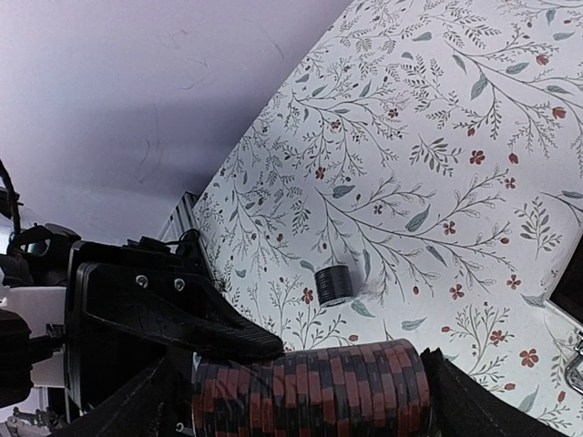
Distance of the spot at pixel x=97, y=197 relative to the spot at pixel x=440, y=236 in mm? Answer in JSON.
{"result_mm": 656}
The spot at pixel x=510, y=270 from the spot at pixel x=232, y=171, distance in mm? Answer in JSON.
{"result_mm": 480}
Between the spot at pixel x=97, y=197 and the spot at pixel x=510, y=270, which is nearer the lens? Answer in JSON.
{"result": "spot at pixel x=510, y=270"}
Determine whether the spot at pixel x=232, y=171 is located at a distance greater than 300 mm from the camera. Answer in JSON.
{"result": true}
Give an estimate of the distance between the spot at pixel x=179, y=268 and the spot at pixel x=40, y=349. Measure in mm. Answer in JSON.
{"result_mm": 89}
How far away from the viewer does the spot at pixel x=541, y=64 sit in mm? Answer in JSON.
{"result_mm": 237}
